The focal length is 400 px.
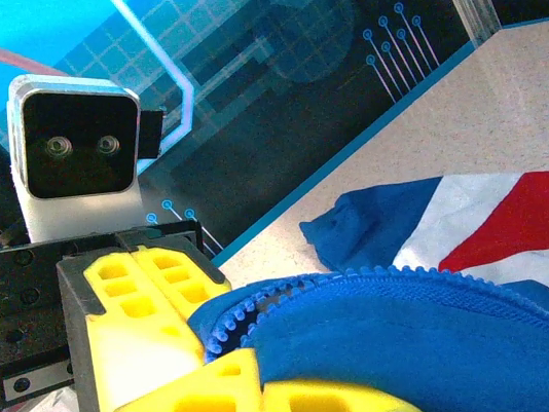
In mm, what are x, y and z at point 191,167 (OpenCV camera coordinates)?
(-145, -66, 702)

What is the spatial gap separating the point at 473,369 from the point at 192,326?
7.5cm

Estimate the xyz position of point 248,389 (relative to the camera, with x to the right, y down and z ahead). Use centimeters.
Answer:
(-0.5, 3.3, 7.0)

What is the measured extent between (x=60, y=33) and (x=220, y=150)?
300 millimetres

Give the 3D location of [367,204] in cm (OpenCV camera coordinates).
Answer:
(11.5, -0.1, 50.4)

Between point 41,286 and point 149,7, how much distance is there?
1.925 feet

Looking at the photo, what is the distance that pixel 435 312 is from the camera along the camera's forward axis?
0.079 meters

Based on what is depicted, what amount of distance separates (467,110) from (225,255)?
0.451 meters

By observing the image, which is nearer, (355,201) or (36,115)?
(36,115)

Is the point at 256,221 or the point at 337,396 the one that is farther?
the point at 256,221

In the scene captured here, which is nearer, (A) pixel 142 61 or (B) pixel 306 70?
(A) pixel 142 61

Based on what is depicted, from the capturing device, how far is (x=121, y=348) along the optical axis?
0.111 metres

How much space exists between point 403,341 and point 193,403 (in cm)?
3.9

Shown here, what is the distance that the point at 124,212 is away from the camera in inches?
6.88

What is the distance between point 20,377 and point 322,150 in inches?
25.99

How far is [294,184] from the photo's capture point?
0.762 m

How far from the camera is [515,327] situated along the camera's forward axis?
0.078 m

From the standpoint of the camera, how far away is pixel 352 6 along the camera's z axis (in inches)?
27.75

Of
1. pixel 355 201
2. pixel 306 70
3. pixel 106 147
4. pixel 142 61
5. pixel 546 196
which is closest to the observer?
pixel 106 147

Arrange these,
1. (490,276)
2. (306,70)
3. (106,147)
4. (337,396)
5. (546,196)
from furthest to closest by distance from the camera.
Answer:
1. (306,70)
2. (546,196)
3. (490,276)
4. (106,147)
5. (337,396)

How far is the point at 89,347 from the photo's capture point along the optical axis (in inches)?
4.54

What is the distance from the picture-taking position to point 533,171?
1.348 ft

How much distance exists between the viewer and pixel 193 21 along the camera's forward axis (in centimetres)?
64.2
